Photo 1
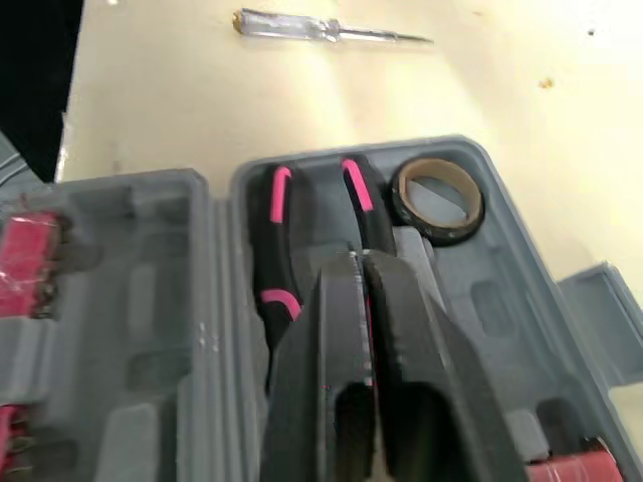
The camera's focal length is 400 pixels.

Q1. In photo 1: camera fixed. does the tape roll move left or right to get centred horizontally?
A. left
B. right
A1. A

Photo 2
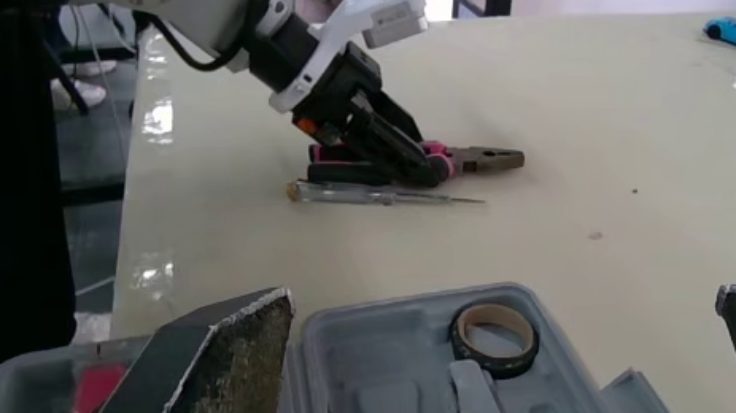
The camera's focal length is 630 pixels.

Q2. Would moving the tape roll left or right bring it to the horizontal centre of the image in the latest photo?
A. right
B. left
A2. B

